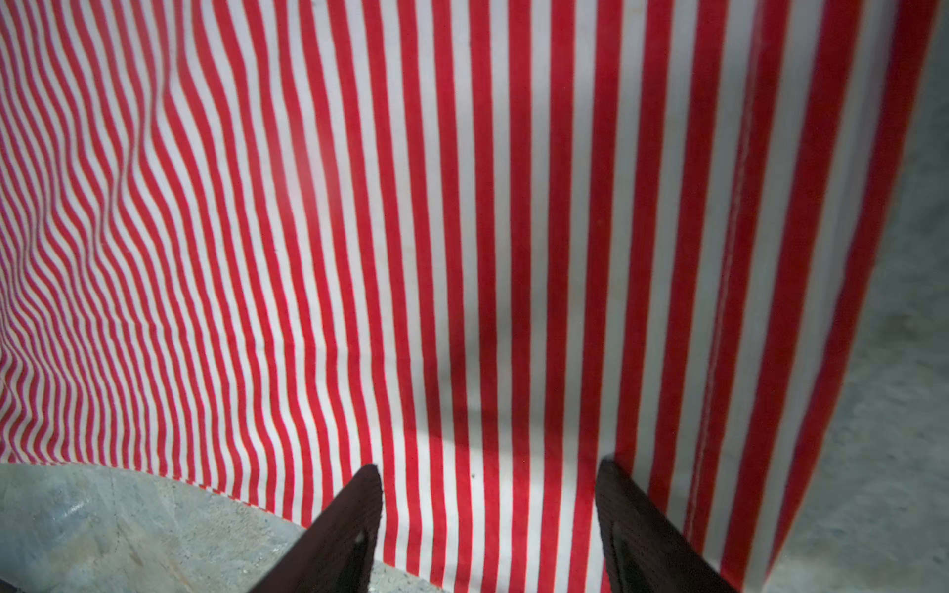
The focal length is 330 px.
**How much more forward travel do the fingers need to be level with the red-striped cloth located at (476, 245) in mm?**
That'd be 27 millimeters.

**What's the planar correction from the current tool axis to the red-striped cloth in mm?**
Shift it 1 millimeter left and 56 millimeters up.

